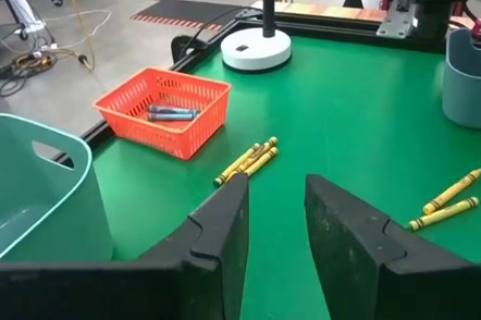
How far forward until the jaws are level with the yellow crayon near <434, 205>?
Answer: 201 millimetres
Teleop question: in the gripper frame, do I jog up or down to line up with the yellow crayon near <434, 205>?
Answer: down
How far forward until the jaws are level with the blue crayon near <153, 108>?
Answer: 403 millimetres
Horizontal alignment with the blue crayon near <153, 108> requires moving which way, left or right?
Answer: left
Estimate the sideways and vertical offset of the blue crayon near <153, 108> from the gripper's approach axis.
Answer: left 147 millimetres and down 96 millimetres
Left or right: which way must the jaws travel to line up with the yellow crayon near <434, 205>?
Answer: right
